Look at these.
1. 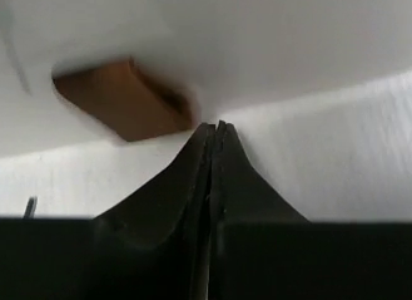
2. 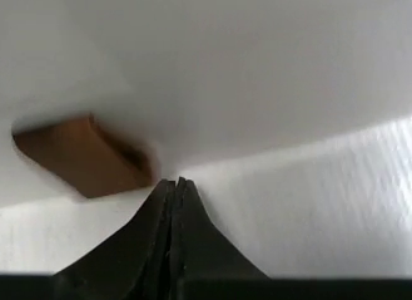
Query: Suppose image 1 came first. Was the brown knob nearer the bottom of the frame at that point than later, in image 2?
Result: No
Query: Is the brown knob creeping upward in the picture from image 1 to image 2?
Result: No
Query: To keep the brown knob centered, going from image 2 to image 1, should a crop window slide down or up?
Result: Up
